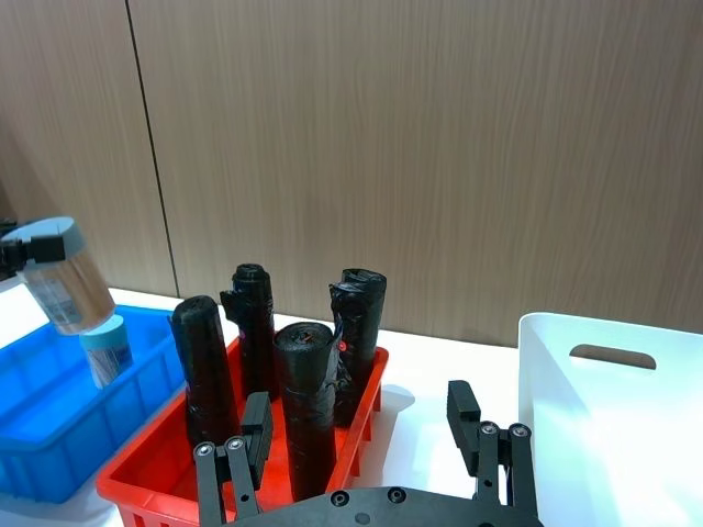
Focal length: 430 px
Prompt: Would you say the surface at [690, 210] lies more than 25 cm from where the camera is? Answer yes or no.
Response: Yes.

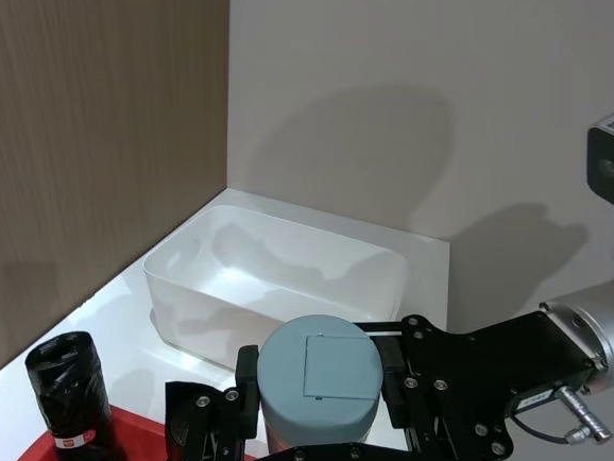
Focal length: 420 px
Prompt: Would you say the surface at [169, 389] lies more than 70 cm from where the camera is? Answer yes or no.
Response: No.

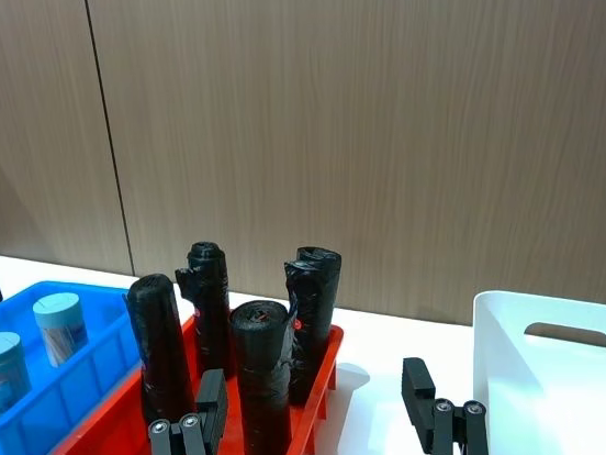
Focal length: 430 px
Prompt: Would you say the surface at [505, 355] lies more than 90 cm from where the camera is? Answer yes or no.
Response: No.

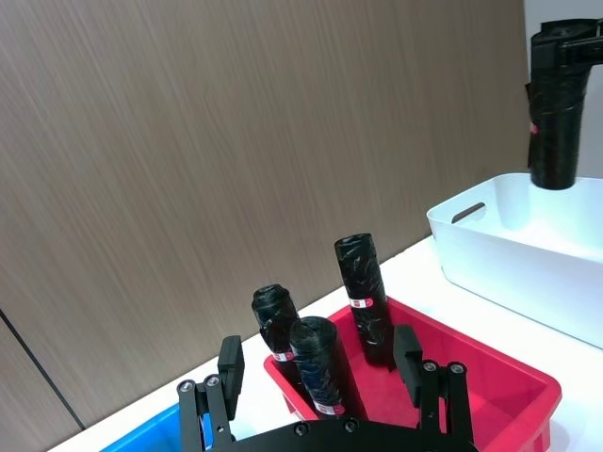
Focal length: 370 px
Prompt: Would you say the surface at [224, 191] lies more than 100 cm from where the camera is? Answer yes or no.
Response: No.

